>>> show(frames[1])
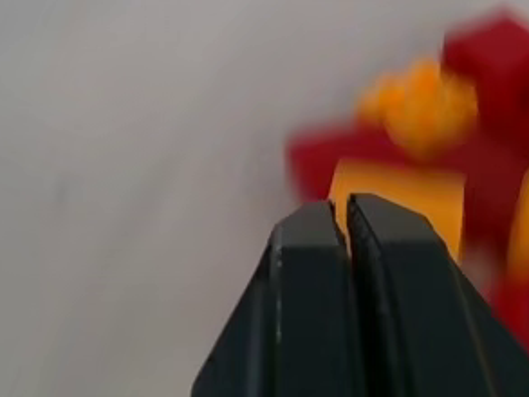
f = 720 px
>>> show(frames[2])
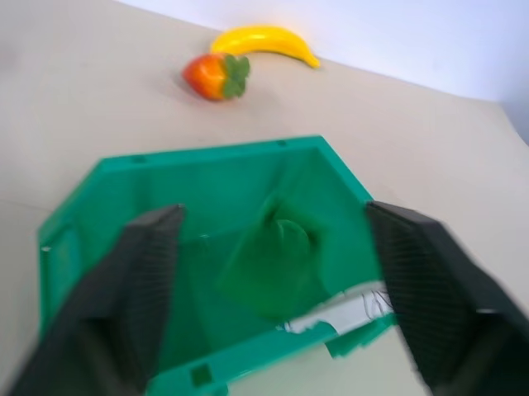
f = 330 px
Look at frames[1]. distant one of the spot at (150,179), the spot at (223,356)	the spot at (150,179)
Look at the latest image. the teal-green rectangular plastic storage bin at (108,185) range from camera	18 cm
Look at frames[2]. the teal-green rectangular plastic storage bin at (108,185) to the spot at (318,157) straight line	14 cm
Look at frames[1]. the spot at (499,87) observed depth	21 cm
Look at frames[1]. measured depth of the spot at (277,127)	23 cm
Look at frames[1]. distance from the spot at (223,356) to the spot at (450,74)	18 cm
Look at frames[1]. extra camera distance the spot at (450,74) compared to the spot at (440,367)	17 cm
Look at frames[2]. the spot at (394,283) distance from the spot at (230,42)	44 cm
